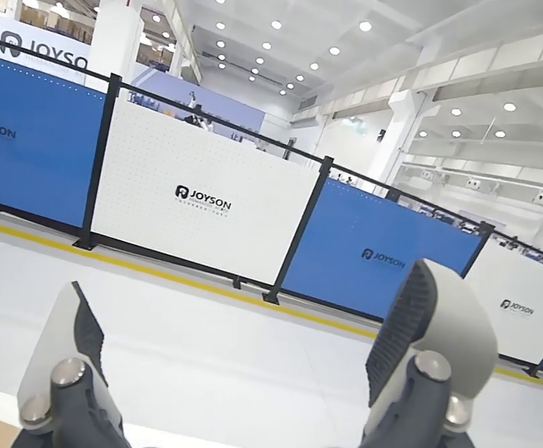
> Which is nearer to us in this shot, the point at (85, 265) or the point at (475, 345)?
the point at (475, 345)
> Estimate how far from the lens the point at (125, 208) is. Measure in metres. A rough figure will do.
approx. 2.2 m
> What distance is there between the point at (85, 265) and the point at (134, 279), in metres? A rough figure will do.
approx. 0.3 m
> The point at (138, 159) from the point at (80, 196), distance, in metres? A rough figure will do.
approx. 0.5 m
